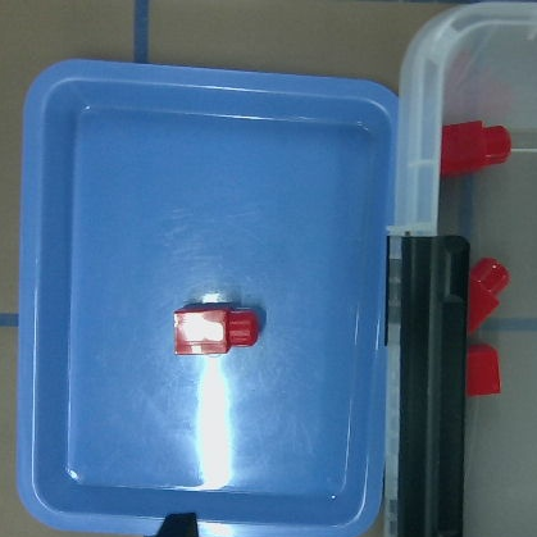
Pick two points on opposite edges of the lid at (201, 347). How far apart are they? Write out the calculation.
True span ≈ 31.9 cm
Opposite edges: (196, 511), (211, 70)
Apparent span = √((211 - 196)² + (511 - 70)²) = 441 px
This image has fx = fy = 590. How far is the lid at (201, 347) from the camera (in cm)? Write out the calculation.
Depth = focal length × true span / apparent span = 590 × 31.9 / 441 = 42.7 cm
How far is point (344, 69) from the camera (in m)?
0.430
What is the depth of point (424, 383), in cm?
27.3
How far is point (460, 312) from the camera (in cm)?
27.4
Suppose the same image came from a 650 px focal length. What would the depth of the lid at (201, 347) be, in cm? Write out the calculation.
Depth = focal length × true span / apparent span = 650 × 31.9 / 441 = 47.0 cm
